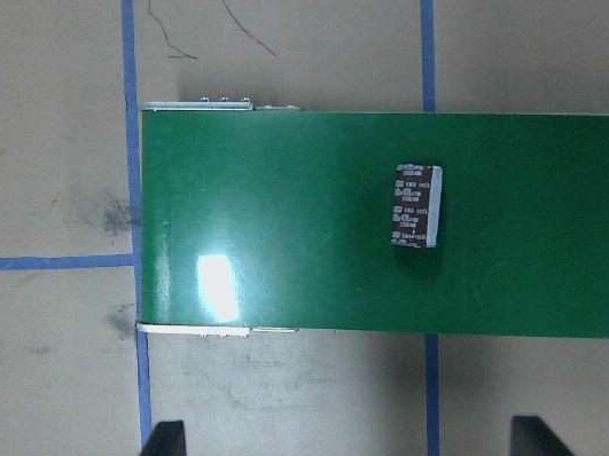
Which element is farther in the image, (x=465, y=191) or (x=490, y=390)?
(x=490, y=390)

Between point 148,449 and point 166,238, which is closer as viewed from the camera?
point 148,449

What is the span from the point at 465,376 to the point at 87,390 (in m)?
0.318

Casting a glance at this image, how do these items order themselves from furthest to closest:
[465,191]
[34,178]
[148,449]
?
[34,178] > [465,191] > [148,449]

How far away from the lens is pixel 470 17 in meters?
0.423

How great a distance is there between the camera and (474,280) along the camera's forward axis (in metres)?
0.365

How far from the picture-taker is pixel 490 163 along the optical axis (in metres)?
0.363

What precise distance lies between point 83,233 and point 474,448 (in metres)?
0.372

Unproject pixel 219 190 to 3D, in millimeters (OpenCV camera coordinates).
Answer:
(-59, -26, 371)

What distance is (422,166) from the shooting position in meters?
0.357

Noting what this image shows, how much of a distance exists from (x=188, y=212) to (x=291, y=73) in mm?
147

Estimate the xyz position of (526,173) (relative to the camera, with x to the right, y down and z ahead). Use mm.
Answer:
(152, -37, 363)

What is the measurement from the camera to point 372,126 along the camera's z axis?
1.196ft

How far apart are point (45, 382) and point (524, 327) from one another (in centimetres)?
39.1

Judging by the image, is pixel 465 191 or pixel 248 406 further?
pixel 248 406

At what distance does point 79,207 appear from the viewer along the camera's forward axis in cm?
44.6

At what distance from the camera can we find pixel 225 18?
0.434 meters

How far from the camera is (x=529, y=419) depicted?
0.455ft

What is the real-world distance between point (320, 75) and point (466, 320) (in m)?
0.222

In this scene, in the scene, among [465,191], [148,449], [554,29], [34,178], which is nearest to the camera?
[148,449]

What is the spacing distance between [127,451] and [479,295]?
321 mm

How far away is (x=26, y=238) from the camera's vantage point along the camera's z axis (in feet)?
1.475

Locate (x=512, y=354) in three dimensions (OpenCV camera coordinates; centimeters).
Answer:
(16.9, 10.3, 43.0)
